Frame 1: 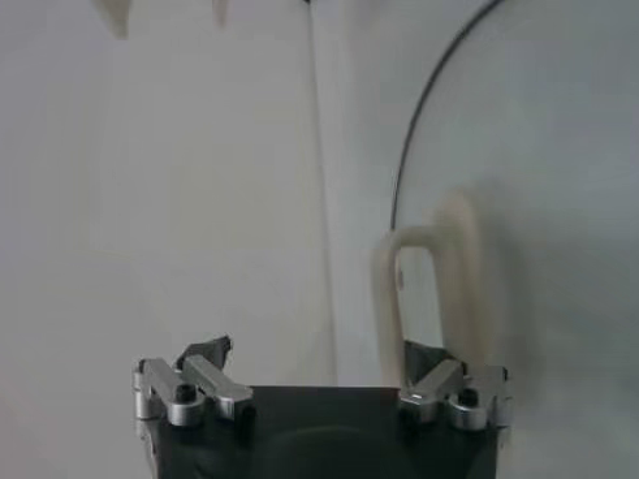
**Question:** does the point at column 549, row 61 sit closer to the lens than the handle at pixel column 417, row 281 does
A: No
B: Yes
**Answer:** B

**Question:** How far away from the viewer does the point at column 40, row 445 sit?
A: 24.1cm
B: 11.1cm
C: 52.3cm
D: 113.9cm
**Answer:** C

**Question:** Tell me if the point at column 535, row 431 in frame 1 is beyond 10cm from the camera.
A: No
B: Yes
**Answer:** B

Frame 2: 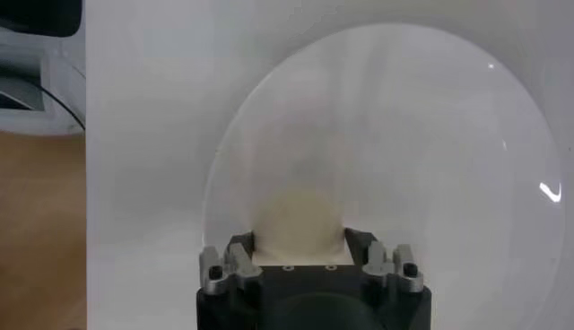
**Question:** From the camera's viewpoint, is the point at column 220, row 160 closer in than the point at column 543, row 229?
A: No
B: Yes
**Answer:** B

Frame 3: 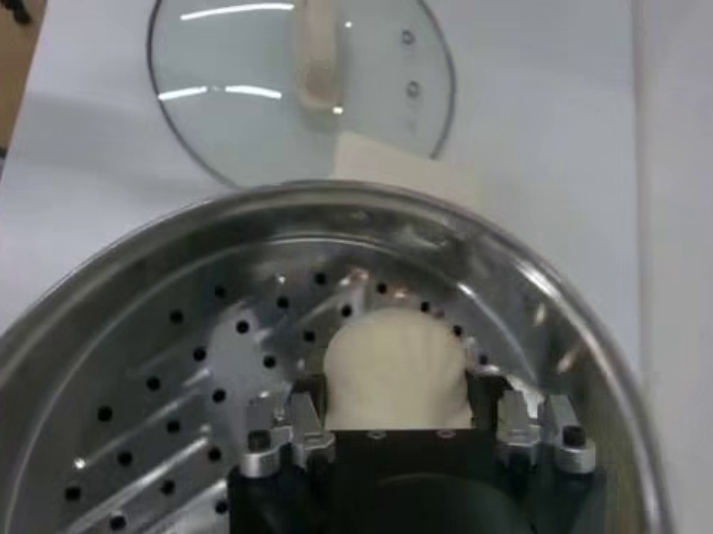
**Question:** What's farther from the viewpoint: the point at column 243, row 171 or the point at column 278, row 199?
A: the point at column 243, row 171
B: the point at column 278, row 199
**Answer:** A

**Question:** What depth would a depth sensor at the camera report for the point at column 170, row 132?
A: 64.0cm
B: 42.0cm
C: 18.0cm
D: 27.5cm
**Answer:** B

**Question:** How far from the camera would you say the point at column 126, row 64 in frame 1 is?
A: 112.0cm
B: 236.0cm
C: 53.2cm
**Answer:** C

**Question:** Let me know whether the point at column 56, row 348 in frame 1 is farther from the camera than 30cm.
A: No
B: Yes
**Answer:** B

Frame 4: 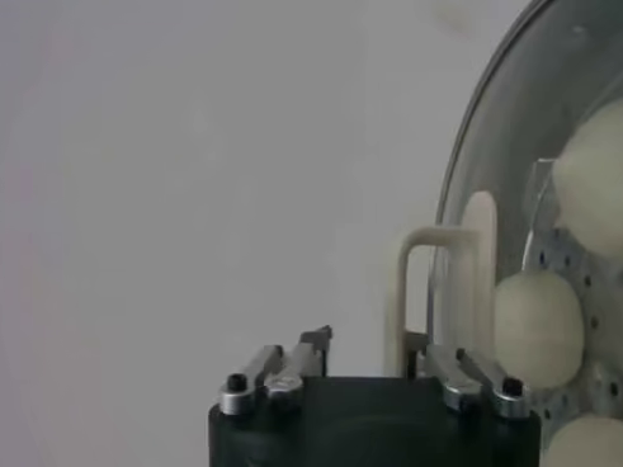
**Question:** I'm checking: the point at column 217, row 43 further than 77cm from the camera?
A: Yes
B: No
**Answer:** B

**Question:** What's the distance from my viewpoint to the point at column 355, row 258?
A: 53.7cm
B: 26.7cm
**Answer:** A

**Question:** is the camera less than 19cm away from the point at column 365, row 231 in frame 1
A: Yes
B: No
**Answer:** B

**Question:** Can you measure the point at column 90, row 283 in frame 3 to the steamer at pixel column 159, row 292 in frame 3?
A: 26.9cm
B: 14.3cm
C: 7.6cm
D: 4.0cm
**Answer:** D

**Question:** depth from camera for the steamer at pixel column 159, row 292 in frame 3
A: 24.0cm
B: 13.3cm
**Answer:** A

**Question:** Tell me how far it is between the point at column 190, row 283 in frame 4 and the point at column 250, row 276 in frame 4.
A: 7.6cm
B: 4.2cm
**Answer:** A

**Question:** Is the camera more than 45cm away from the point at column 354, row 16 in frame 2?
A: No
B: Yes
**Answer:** A

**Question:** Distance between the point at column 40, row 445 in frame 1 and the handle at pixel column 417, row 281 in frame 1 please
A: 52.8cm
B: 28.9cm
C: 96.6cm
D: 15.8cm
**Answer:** A

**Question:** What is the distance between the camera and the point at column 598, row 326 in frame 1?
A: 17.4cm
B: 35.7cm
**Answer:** A

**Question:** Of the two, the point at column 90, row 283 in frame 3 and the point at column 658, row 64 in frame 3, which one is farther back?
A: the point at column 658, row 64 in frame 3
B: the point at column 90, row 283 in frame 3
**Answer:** A

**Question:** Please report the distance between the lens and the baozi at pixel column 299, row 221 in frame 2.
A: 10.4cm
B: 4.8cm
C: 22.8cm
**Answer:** C

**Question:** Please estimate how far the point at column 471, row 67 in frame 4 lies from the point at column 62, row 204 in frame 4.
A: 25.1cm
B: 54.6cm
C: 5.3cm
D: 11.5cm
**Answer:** B

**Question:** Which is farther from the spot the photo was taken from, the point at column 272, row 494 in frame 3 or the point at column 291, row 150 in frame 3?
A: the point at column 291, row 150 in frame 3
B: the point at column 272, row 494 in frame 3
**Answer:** A

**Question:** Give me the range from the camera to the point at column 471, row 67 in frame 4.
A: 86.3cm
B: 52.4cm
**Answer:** B

